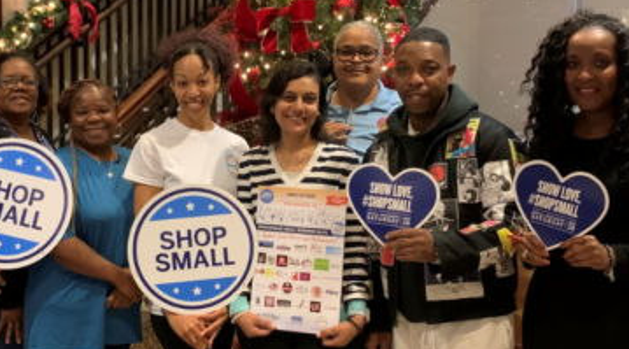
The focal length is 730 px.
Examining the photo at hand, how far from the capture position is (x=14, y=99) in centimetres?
219

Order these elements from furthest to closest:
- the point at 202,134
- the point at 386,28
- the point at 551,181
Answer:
the point at 386,28
the point at 202,134
the point at 551,181

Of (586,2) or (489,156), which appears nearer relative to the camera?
(489,156)

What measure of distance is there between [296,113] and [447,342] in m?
0.70

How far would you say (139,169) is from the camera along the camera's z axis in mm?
2044

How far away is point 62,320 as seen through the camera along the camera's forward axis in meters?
2.01

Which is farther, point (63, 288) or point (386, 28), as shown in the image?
point (386, 28)

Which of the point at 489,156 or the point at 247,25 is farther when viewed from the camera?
the point at 247,25

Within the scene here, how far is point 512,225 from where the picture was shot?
181 cm

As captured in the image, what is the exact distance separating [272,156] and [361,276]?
0.40m

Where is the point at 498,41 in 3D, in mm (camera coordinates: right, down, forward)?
(1126, -818, 4738)

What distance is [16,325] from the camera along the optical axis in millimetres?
2038

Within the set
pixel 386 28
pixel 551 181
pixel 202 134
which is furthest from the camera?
pixel 386 28

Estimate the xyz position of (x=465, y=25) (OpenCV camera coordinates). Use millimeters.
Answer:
(1006, -1001, 5156)

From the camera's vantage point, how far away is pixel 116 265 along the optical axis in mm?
2066

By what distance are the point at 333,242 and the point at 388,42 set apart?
2.08 meters

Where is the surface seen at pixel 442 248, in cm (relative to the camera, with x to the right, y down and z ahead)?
(29, 17, 172)

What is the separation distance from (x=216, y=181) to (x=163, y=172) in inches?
5.9

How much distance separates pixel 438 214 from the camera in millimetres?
1846

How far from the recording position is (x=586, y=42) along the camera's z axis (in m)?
1.81

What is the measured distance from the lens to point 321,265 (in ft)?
6.30

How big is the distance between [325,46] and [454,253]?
85.1 inches

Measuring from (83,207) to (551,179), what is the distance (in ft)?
4.09
